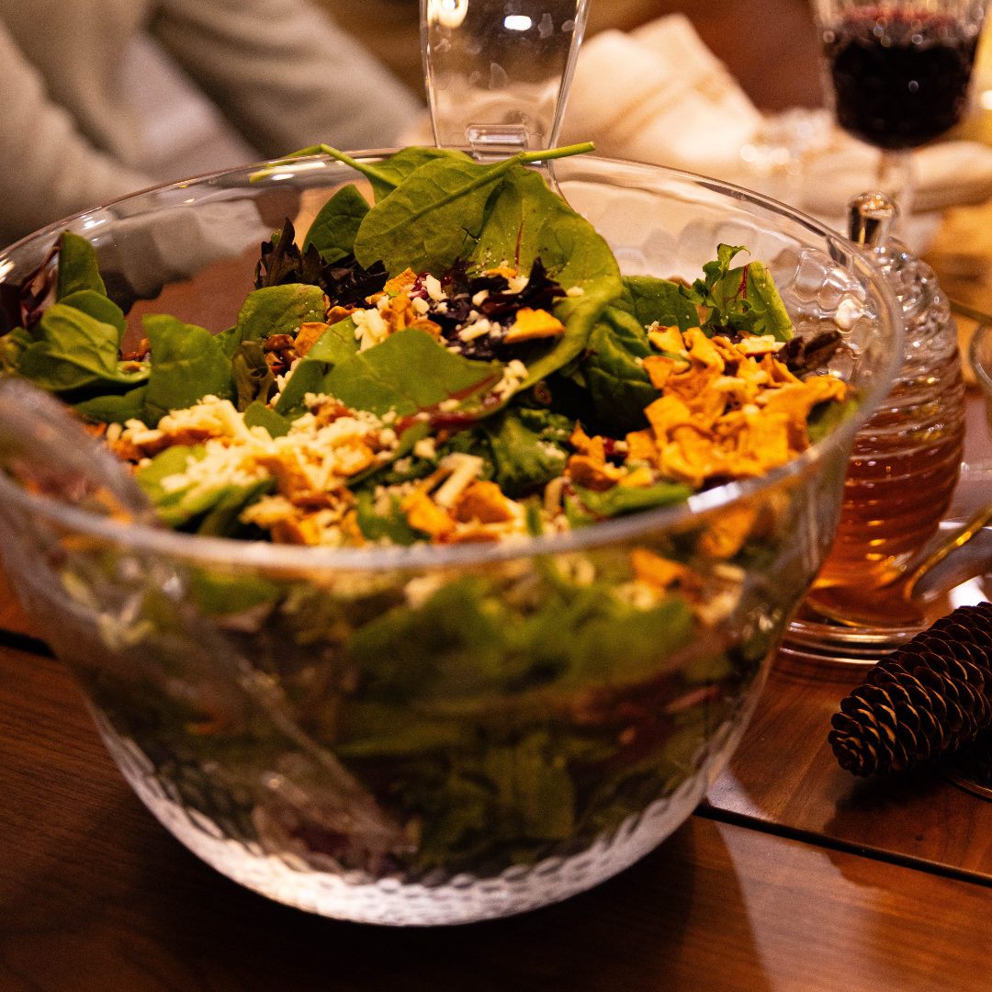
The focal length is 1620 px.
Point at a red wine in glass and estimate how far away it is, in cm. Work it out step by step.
Position in the image: (900, 74)
Opposite edges: (832, 74), (969, 74)
Size in pixels = 969 - 832 = 137 px
True size ≈ 6.3 cm
Distance from the camera = focal length * true size / size in pixels = 1620 * 6.3 / 137 = 74.5 cm
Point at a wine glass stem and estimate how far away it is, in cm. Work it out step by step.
Position in the image: (896, 180)
Opposite edges: (892, 151), (905, 224)
Size in pixels = sqrt((905 - 892)^2 + (224 - 151)^2) = 74 px
True size ≈ 3.7 cm
Distance from the camera = focal length * true size / size in pixels = 1620 * 3.7 / 74 = 81.0 cm
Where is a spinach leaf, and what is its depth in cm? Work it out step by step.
Position in the image: (436, 212)
Opposite edges: (359, 260), (587, 145)
Size in pixels = sqrt((587 - 359)^2 + (260 - 145)^2) = 255 px
True size ≈ 7.8 cm
Distance from the camera = focal length * true size / size in pixels = 1620 * 7.8 / 255 = 49.6 cm
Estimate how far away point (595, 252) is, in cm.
46.8
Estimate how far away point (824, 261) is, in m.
0.48
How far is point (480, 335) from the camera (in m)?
0.44
